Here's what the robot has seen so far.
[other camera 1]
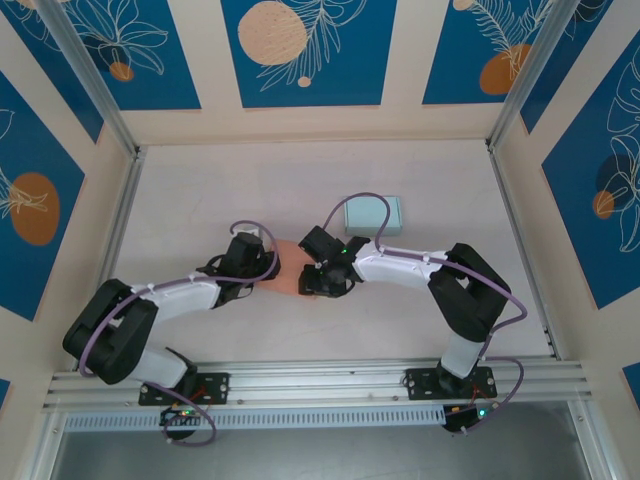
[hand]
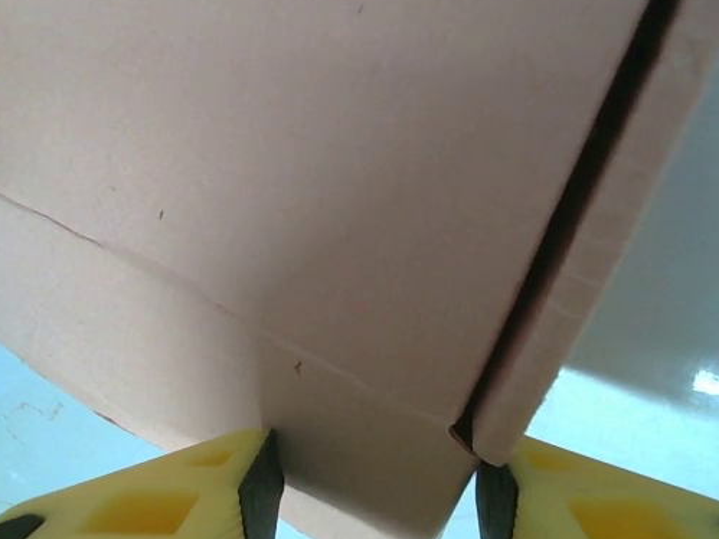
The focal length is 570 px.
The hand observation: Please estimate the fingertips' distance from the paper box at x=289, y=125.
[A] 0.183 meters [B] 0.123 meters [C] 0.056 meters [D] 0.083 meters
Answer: [C]
